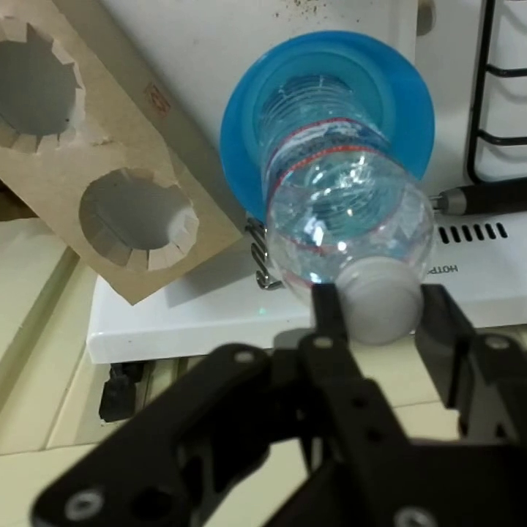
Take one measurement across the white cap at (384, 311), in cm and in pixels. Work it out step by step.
Physical size ≈ 2.6 cm
Opposite edges: (372, 257), (392, 341)
Apparent size = √((392 − 372)² + (341 − 257)²) = 86 px
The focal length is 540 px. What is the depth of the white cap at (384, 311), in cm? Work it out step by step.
Distance = focal length × physical size / apparent size = 540 × 2.6 / 86 = 16.3 cm
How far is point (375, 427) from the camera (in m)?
0.091
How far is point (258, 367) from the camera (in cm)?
11.6
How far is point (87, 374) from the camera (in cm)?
50.6
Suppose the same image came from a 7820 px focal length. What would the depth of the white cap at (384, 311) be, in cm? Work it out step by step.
Distance = focal length × physical size / apparent size = 7820 × 2.6 / 86 = 236.4 cm
